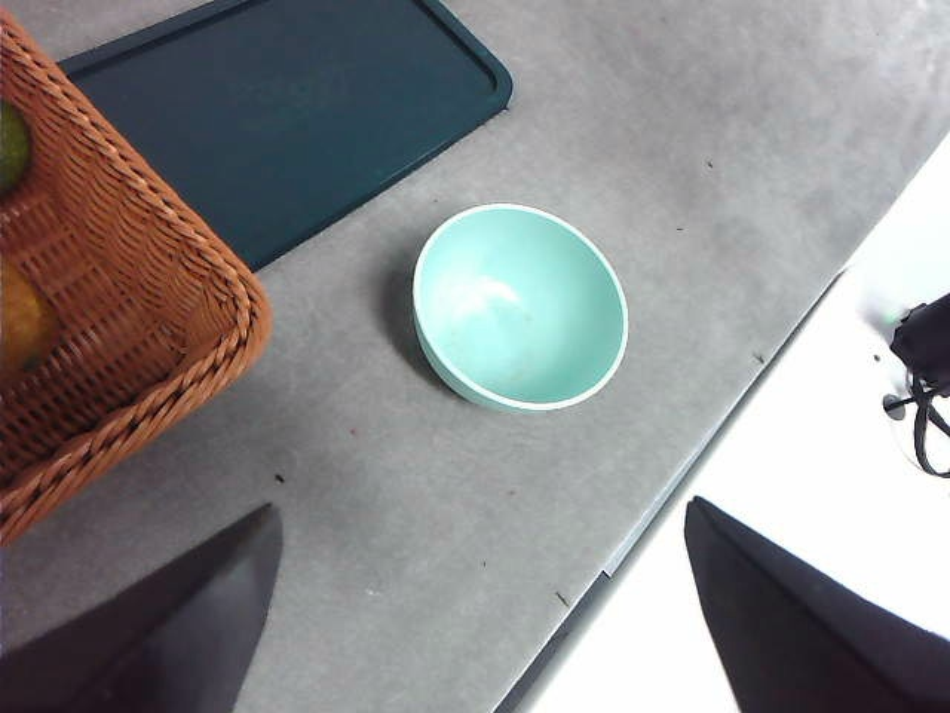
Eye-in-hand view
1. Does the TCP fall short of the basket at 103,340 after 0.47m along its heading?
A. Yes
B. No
B. No
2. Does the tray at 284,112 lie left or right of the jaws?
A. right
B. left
B. left
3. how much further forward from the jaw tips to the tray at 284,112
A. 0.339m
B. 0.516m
A. 0.339m
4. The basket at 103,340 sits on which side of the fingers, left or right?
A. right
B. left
B. left
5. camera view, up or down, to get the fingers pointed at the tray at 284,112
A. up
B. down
A. up
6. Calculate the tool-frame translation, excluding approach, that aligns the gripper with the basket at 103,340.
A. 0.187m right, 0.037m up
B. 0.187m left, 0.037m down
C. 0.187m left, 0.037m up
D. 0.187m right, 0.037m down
B. 0.187m left, 0.037m down
